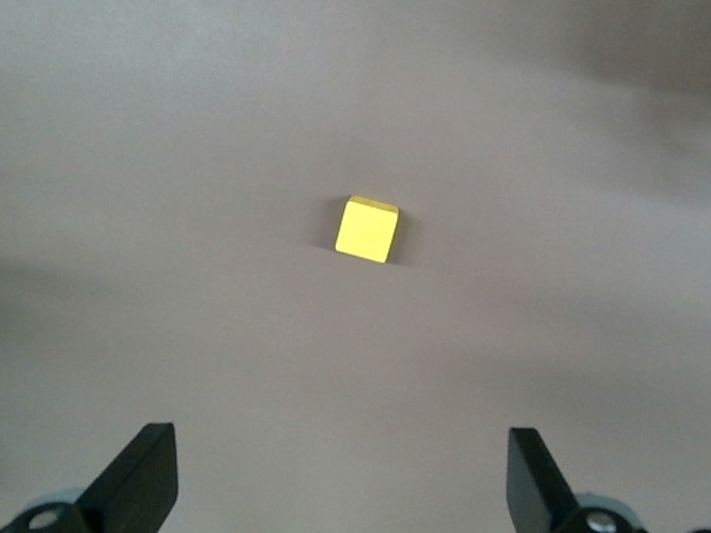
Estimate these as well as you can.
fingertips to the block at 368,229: 0.375 m
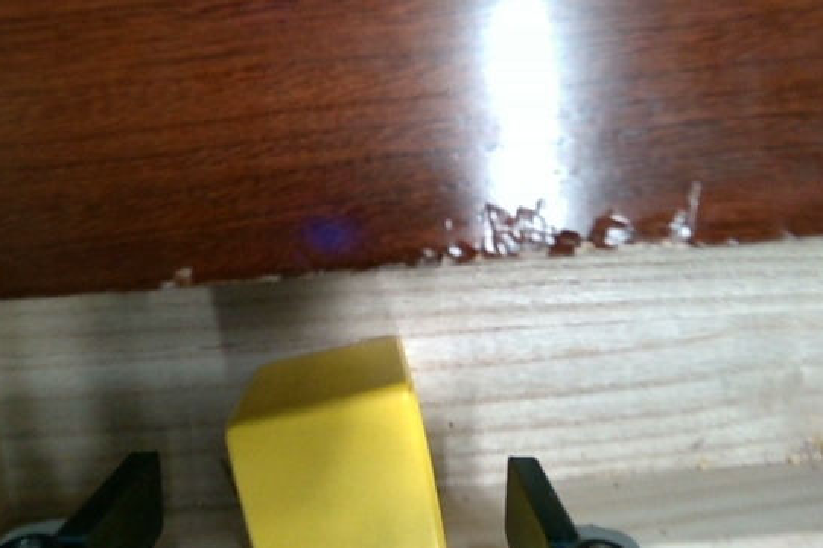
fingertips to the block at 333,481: 0.019 m
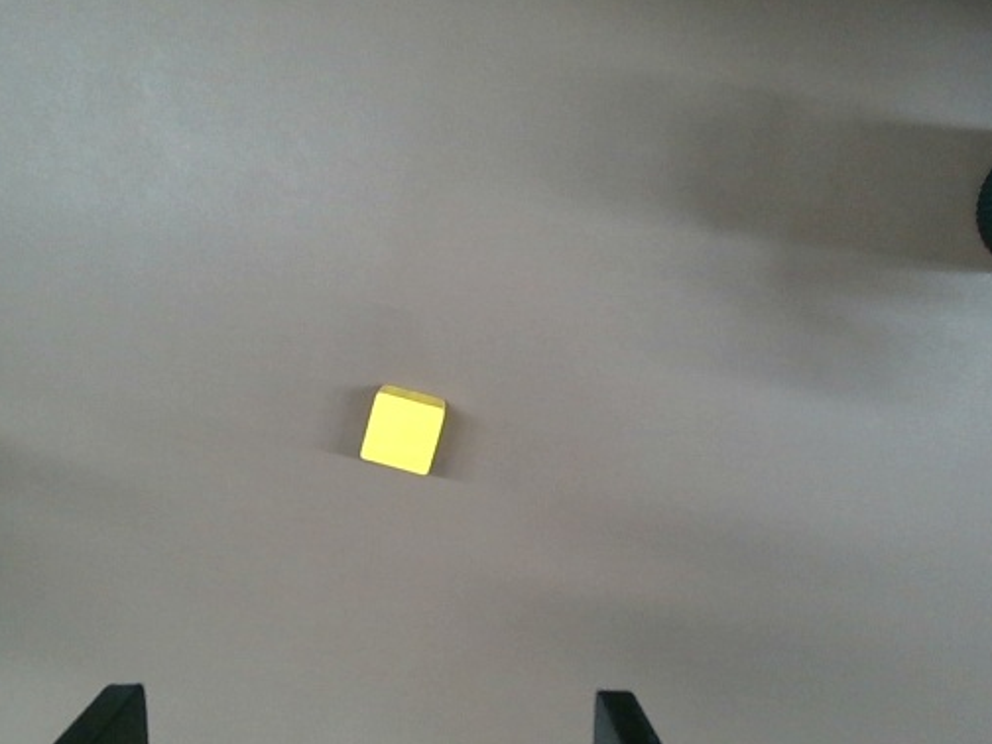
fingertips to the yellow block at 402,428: 0.376 m
